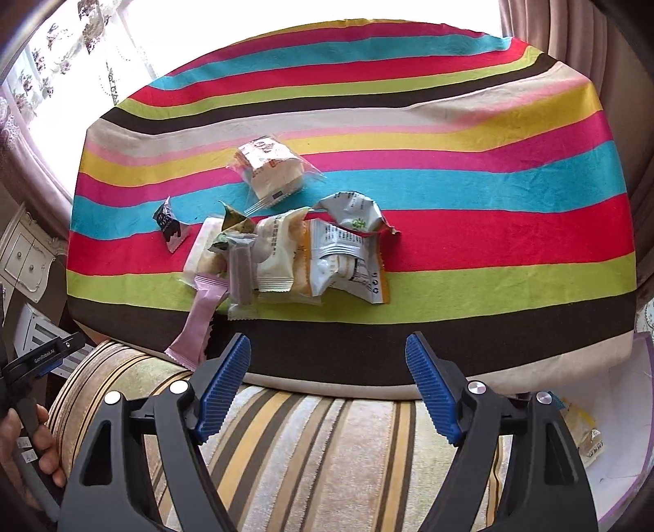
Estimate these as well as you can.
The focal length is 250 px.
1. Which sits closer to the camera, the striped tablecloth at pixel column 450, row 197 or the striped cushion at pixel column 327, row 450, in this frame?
The striped cushion.
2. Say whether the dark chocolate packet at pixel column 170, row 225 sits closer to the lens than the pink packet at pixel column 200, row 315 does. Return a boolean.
False
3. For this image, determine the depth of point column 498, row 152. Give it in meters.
0.246 m.
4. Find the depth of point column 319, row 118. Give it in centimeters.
34.7 cm.
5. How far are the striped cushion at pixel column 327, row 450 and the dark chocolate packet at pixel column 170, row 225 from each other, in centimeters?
28.0 cm.
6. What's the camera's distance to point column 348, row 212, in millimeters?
189 mm.
